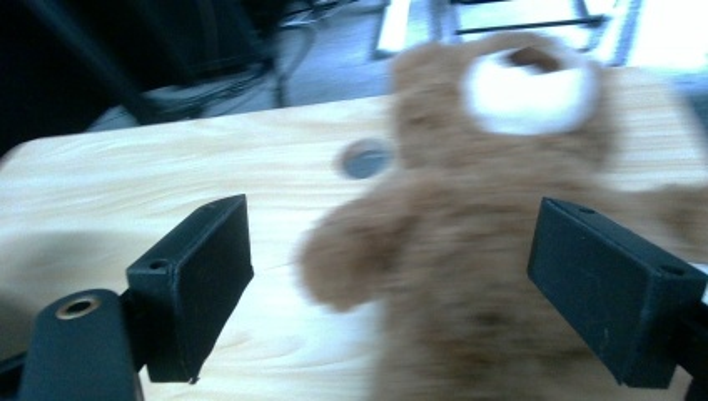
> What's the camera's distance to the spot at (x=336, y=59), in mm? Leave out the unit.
1539
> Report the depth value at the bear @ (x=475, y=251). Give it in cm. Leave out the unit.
15.5
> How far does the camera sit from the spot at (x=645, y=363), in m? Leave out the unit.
0.067
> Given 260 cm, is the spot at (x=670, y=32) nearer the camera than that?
yes
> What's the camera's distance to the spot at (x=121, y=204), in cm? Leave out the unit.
39.3
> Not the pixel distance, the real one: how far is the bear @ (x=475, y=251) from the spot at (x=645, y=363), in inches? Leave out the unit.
3.5
